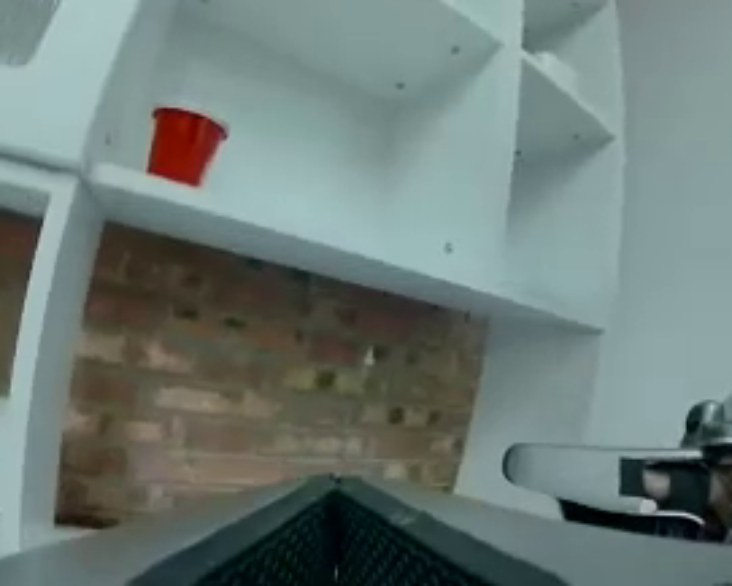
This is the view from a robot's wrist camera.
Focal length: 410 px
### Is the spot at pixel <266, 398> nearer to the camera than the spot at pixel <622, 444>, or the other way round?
the spot at pixel <266, 398>

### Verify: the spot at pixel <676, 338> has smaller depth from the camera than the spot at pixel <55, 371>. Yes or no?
no

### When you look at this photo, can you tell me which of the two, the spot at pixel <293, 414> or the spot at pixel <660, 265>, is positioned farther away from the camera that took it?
the spot at pixel <660, 265>

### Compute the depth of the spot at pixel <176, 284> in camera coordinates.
56.8 centimetres

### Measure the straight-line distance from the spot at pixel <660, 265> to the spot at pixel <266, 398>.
85.5 centimetres

